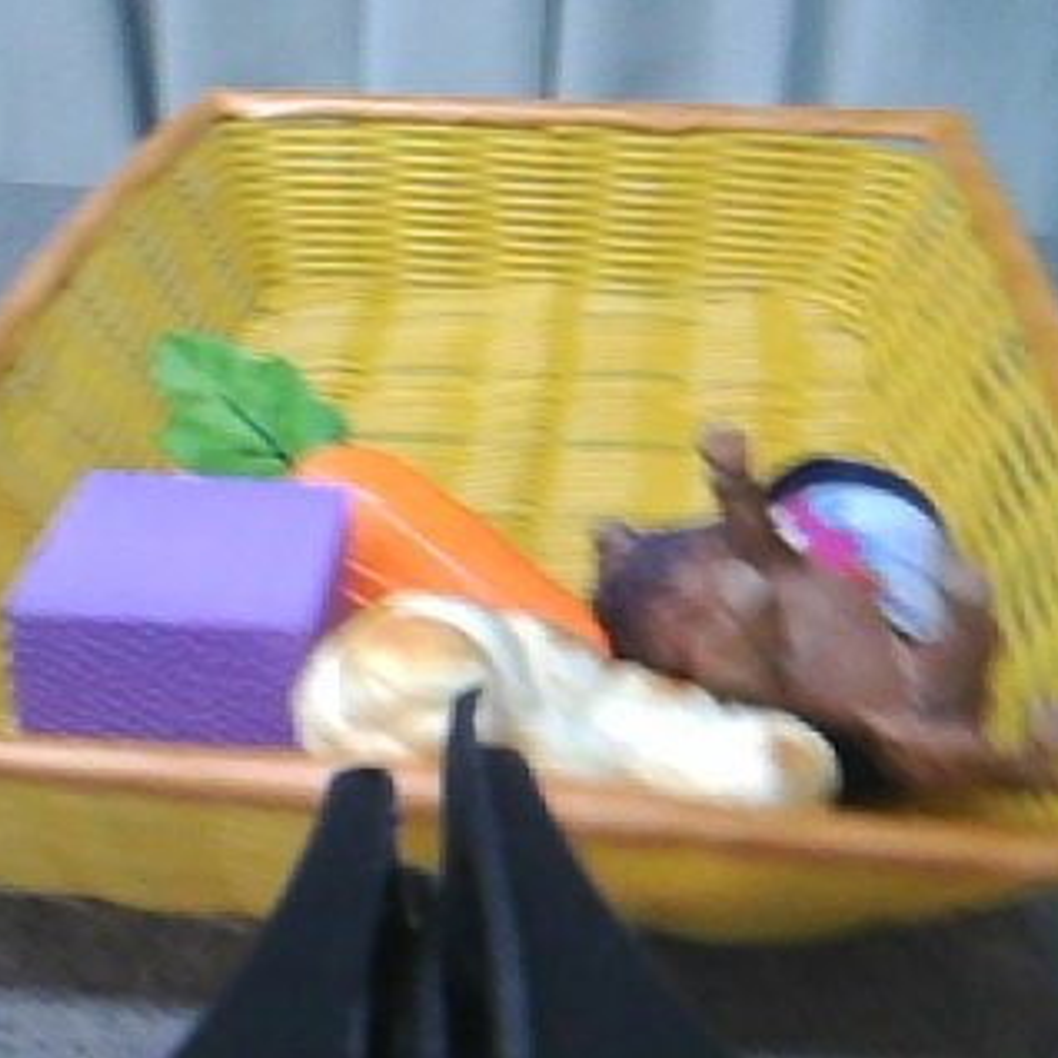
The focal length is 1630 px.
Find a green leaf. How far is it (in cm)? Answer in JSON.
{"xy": [247, 417], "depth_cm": 43.9}
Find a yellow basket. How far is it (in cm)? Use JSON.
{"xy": [527, 291], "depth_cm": 62.1}
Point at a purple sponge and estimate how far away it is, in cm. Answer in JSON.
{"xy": [171, 600], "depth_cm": 31.8}
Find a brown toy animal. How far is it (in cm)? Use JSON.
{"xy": [720, 607], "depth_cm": 31.7}
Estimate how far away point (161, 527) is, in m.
0.34
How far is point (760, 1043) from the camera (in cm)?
30.8
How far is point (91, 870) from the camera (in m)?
0.32
